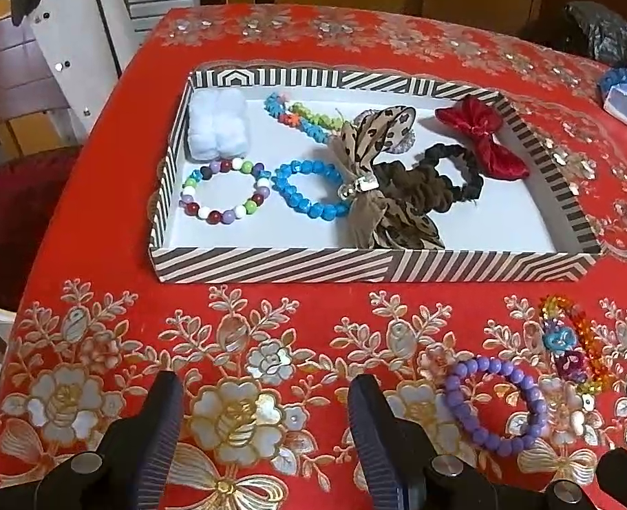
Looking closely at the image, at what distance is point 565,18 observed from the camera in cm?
80.9

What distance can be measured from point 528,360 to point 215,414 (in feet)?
0.674

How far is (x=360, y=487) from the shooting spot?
0.198 metres

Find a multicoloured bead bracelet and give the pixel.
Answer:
[572,342]

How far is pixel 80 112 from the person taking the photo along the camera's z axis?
782mm

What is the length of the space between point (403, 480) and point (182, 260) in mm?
197

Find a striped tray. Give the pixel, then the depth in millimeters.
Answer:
[270, 266], 254 millimeters

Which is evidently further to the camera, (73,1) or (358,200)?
(73,1)

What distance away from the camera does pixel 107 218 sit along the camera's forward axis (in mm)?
295

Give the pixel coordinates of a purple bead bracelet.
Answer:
[453,392]

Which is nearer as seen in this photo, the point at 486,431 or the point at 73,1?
the point at 486,431

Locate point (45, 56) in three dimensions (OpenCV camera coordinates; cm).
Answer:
(-54.5, -43.4, 69.2)

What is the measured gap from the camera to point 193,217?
29.8 cm

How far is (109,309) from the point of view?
247 mm

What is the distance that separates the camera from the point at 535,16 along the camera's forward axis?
37.02 inches

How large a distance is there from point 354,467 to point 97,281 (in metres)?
0.201

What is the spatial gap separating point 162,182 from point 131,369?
122 millimetres

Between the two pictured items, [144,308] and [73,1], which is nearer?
[144,308]

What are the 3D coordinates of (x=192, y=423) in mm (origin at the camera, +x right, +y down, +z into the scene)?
(-64, 91, 209)

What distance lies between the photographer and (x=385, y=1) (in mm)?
959
